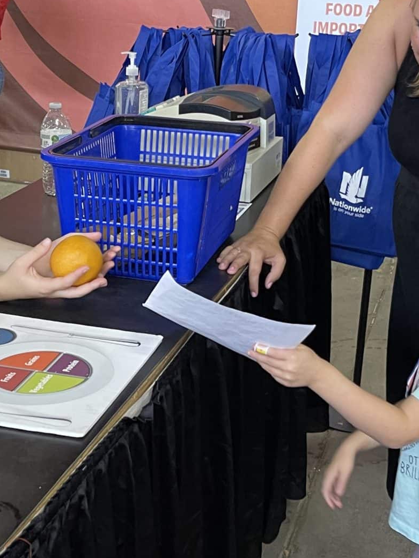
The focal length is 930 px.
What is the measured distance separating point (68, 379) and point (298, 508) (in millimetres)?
1471

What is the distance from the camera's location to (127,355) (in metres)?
1.43

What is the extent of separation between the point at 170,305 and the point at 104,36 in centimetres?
430

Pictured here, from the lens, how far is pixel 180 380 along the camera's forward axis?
152cm

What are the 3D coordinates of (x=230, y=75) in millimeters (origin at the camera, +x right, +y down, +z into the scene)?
(66, -634, 2887)

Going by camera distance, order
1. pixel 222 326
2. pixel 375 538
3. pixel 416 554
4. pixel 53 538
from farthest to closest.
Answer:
pixel 375 538
pixel 416 554
pixel 222 326
pixel 53 538

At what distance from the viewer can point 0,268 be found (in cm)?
176

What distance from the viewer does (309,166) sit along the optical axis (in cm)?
197

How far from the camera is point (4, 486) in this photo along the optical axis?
108cm

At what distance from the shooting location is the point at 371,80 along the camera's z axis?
6.22 ft

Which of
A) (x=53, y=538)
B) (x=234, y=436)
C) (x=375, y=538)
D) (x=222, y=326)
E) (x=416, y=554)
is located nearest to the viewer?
(x=53, y=538)

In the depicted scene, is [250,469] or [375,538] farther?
[375,538]

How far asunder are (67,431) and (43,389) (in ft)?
0.44

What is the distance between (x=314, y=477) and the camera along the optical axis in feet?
9.09

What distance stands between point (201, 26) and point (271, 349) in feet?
13.5

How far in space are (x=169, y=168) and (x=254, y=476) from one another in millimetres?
819

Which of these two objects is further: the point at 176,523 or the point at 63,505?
the point at 176,523

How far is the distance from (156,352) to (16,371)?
22cm

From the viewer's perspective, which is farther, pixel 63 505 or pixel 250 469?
pixel 250 469

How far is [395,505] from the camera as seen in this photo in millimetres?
1534

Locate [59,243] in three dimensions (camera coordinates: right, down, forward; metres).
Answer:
(-0.27, -0.06, 1.65)

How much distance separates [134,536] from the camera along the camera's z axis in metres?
1.34

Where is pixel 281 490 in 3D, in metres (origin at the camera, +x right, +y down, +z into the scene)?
(0.18, 0.52, 2.31)
